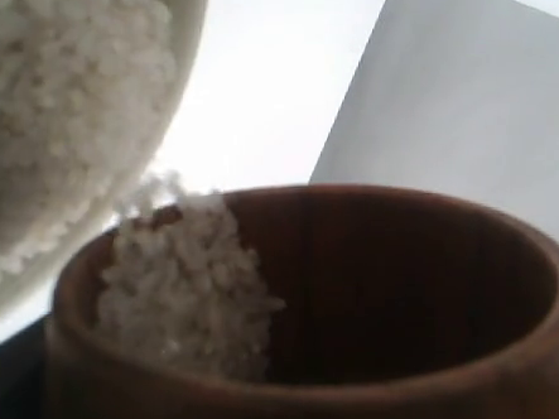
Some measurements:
In this picture, how far from the camera is point column 361, row 225 in centimetres? Just the number. -> 12.7
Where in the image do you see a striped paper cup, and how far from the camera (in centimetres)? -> no striped paper cup visible
Tell me: point column 102, row 242 or point column 194, row 87, which is nearer the camera? -> point column 102, row 242
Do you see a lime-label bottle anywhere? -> no
